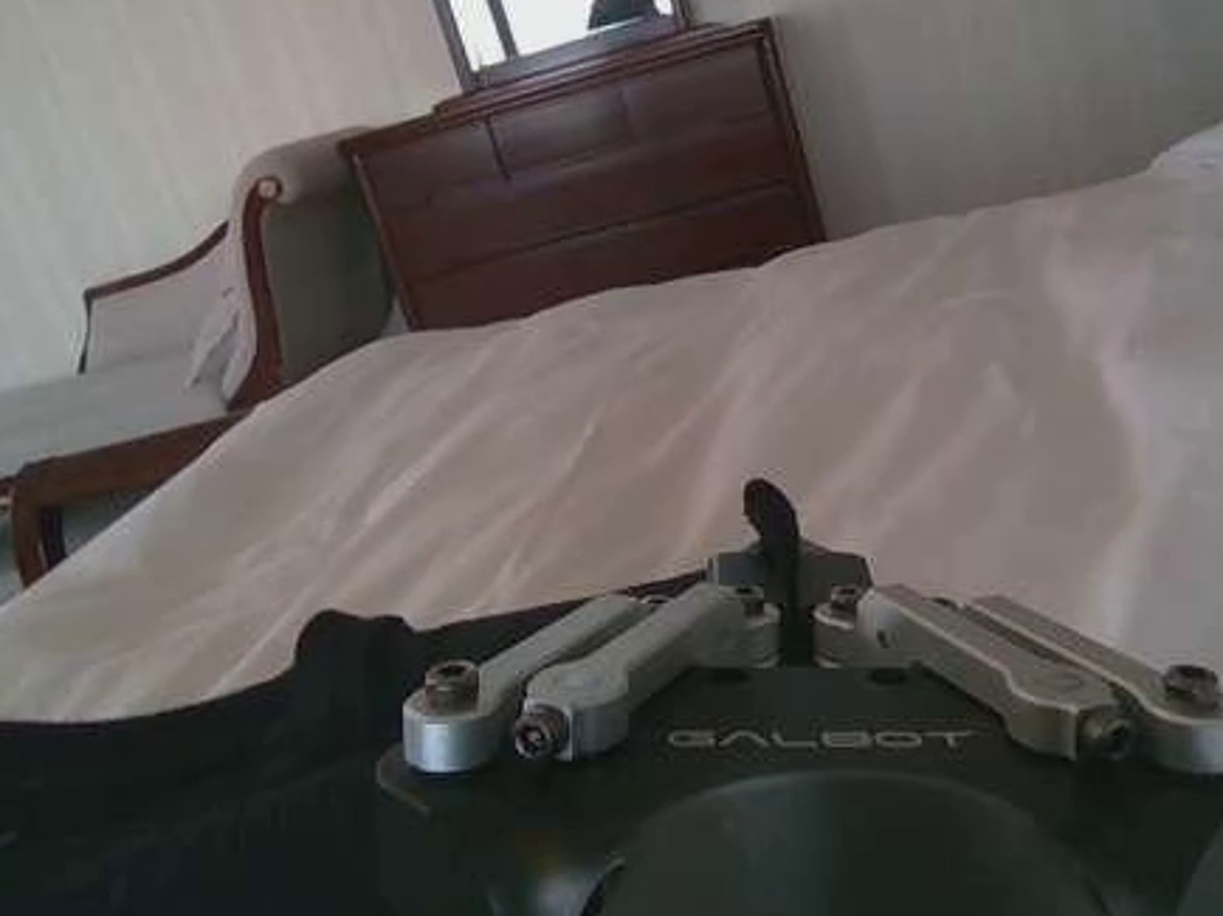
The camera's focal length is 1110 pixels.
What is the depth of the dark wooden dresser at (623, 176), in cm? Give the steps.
True size ~ 112.7 cm
Edge pixels: (383, 245), (795, 127)
Size in the image = sqrt((795 - 383)**2 + (245 - 127)**2) = 429 px
Depth = focal length * true size / size in the image = 1110 * 112.7 / 429 = 291.6 cm
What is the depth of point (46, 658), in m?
0.726
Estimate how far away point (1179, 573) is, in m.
0.480
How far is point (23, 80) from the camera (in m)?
3.381
